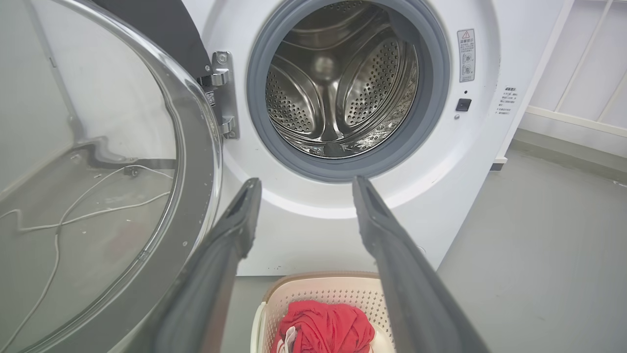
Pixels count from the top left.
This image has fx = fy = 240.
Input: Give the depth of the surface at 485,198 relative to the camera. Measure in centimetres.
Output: The depth is 102.3 centimetres.
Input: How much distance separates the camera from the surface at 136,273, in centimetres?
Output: The depth is 27.7 centimetres.
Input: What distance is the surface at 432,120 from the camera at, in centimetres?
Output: About 44.4 centimetres from the camera.
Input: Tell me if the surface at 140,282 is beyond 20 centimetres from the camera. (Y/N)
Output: Y
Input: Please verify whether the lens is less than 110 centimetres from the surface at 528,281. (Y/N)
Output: Y
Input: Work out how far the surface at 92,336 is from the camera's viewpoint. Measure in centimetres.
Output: It's about 23.5 centimetres away.
